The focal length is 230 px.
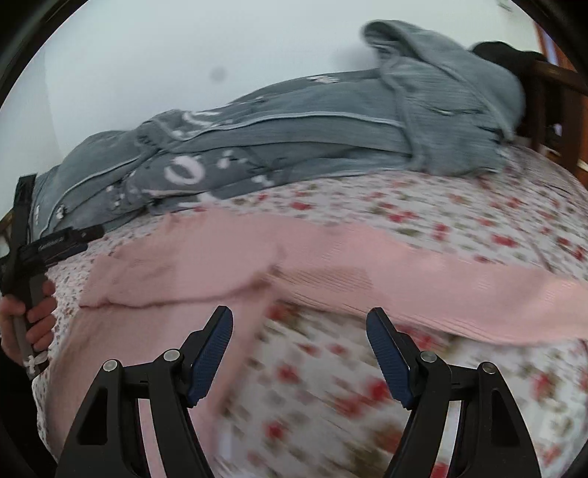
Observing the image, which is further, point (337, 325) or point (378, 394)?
point (337, 325)

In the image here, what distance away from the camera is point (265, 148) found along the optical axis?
0.402 metres

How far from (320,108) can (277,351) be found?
1.258ft

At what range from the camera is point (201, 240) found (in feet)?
1.090

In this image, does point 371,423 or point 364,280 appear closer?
point 371,423

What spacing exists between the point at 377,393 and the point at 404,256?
144 mm

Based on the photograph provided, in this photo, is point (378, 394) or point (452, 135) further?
point (452, 135)

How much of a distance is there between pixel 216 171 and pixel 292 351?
0.381 m

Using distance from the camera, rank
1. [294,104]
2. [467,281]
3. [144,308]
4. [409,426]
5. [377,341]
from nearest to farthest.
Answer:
1. [409,426]
2. [377,341]
3. [467,281]
4. [144,308]
5. [294,104]

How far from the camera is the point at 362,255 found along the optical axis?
0.761 feet

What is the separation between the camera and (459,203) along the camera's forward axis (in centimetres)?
27.5

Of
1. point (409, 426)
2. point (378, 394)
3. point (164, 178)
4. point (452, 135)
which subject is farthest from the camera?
point (164, 178)

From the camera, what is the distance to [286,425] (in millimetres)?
107

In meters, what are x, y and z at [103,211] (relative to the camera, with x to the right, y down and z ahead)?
(-0.530, -0.086, 0.470)

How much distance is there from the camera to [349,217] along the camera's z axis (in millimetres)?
301

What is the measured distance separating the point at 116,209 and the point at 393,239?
0.644 meters

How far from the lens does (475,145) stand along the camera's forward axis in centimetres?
28.3

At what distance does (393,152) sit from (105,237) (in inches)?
30.68

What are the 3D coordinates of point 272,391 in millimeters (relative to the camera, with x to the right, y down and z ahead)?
(-15, 103, 130)

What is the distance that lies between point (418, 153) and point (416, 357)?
1.297ft

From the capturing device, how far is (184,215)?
0.443 m

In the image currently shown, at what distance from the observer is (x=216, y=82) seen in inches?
23.67

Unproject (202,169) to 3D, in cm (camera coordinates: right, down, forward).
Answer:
(-18.7, -14.3, 42.6)
